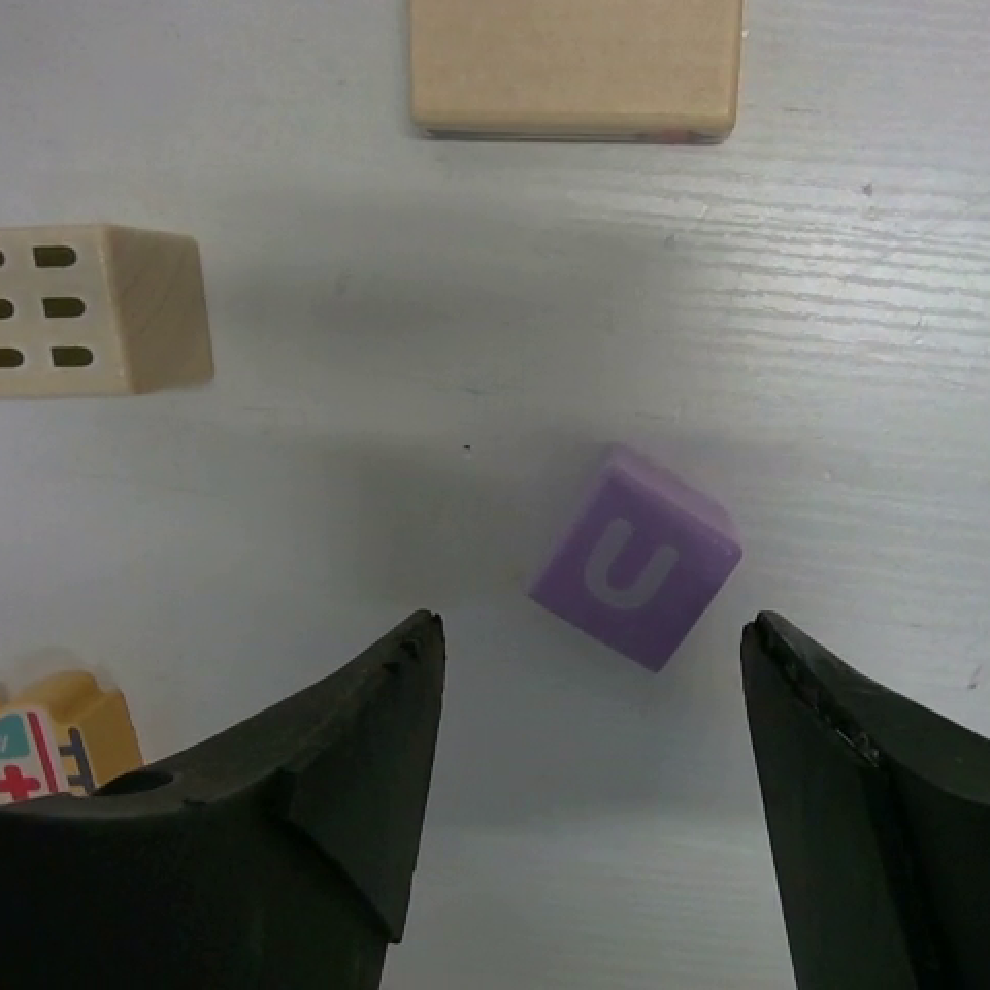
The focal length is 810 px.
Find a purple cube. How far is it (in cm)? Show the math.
Pixel: (648, 551)
Opposite edges: (596, 638), (687, 486)
Apparent size = √((687 - 596)² + (638 - 486)²) = 177 px
Physical size ≈ 3.9 cm
Depth = focal length · physical size / apparent size = 810 · 3.9 / 177 = 17.8 cm
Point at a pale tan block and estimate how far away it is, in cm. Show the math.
Pixel: (89, 308)
Opposite edges: (77, 225), (84, 394)
Apparent size = √((84 - 77)² + (394 - 225)²) = 169 px
Physical size ≈ 2.9 cm
Depth = focal length · physical size / apparent size = 810 · 2.9 / 169 = 13.9 cm
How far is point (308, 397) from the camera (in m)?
0.171
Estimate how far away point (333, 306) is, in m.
0.167
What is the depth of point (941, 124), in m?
0.153
